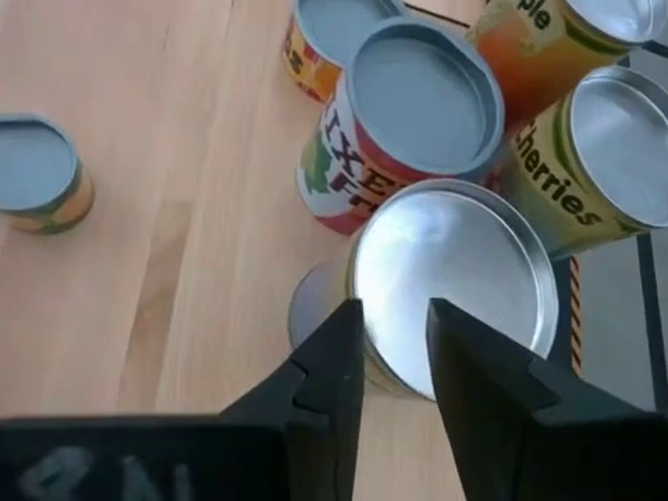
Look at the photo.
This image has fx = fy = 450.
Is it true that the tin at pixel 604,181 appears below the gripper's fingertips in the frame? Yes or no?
No.
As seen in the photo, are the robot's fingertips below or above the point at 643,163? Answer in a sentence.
In the photo, the robot's fingertips are below the point at 643,163.
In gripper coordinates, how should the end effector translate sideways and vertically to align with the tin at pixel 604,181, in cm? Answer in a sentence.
To line the gripper up with the tin at pixel 604,181 in its own frame, it should move 8.3 cm right and 2.1 cm up.
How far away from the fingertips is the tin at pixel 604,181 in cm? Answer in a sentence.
The tin at pixel 604,181 lies roughly 10.9 cm from the fingertips.
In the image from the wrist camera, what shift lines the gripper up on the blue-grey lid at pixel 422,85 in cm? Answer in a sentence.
Centering the claw on the blue-grey lid at pixel 422,85 means moving it 1.6 cm right and 5.4 cm up.
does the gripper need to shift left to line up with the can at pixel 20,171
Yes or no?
yes
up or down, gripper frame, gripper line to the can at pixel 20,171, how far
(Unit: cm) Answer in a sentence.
Relative to where the jaws point in the wrist view, the can at pixel 20,171 is 0.4 cm up.
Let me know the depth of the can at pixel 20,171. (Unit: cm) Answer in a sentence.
Measured from the camera, the can at pixel 20,171 is 27.6 cm away.
